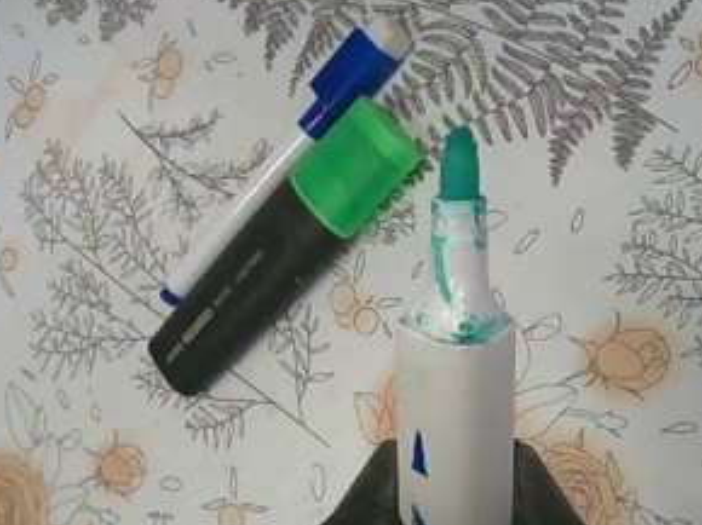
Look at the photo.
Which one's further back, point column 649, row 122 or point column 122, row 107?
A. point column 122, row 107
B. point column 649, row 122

A. point column 122, row 107

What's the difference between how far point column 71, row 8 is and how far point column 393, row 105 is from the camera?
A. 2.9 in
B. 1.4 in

A. 2.9 in

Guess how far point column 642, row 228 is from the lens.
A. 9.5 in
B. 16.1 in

A. 9.5 in

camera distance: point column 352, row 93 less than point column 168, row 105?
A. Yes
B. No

A. Yes

